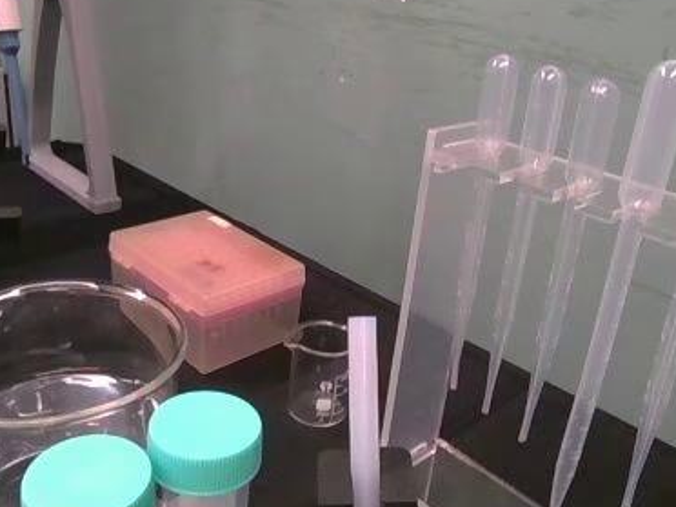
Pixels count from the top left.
**Does the pipette stand at (415,297) appear deeper in the image than the point at (362,424)?**
Yes.

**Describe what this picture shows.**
Lab items sit on a black surface by a greenish wall, including clear plastic pipettes in a clear rack, glass containers, a plastic box and two containers with screw caps.

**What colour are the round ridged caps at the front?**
Teal green

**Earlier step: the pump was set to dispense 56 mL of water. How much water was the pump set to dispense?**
56 mL

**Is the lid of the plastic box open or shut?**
The lid is shut.

